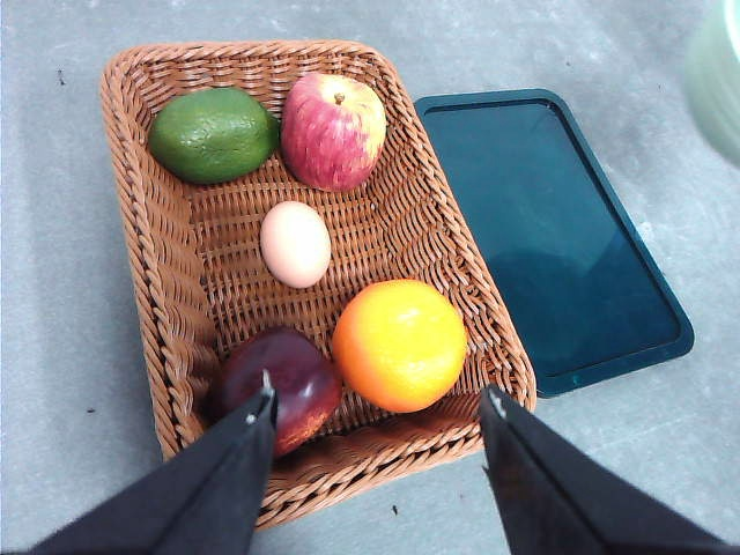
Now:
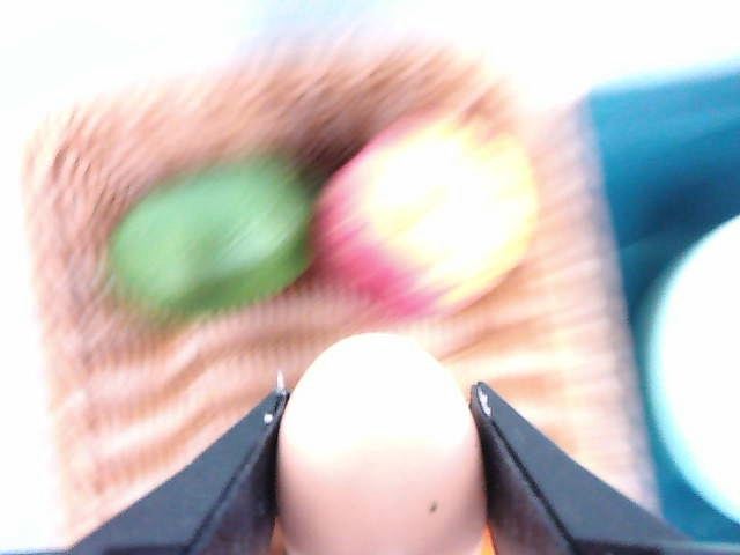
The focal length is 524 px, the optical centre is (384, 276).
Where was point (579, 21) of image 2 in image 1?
[415, 65]
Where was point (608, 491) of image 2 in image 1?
on the gripper
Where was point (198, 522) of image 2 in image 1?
on the gripper
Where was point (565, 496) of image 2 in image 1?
on the gripper
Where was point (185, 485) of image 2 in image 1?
on the gripper
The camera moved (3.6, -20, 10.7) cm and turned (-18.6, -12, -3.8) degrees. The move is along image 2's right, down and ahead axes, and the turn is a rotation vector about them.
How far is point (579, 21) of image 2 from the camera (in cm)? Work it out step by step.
Match in image 1: (415, 65)
Lens distortion: small
Without the rotation = (415, 65) rotated by (18.6, 12, 3.8) degrees = (574, -181)
Disparity in y = -181 − 21 = -202 px
Pixels from centre = -181 − 276 = -457 px
Depth = (focal length × move down − pixels from centre × move ahead) ÷ disparity = (524 × (-20) − (-457) × 10.7) ÷ (-202) = (-10480 − (-4889.9)) ÷ (-202) = -5590.1 ÷ (-202) = 27.7 cm
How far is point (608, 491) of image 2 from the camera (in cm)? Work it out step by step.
Match in image 1: it moves with the camera, so can't triangulate
Depth by eye ≈ 8.1 cm
